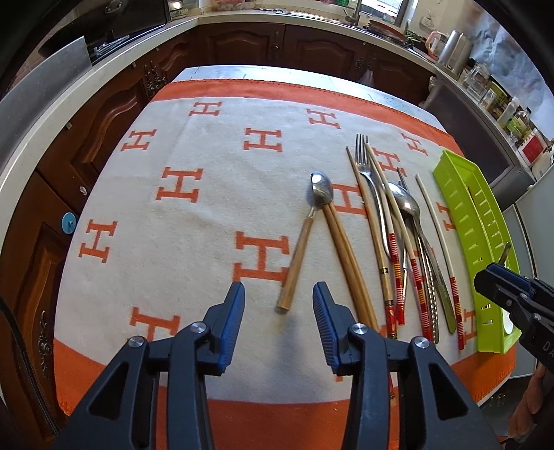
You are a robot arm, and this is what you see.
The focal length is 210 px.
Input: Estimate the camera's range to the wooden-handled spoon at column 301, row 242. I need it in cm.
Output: roughly 18.3cm
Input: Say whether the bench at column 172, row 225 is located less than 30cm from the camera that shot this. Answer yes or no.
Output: yes
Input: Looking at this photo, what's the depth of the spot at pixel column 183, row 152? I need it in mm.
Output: roughly 220mm
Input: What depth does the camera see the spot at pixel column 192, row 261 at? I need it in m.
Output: roughly 0.168m
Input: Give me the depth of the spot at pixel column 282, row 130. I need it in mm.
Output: roughly 253mm
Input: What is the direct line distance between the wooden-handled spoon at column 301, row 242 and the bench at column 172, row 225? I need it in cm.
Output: roughly 11.8cm
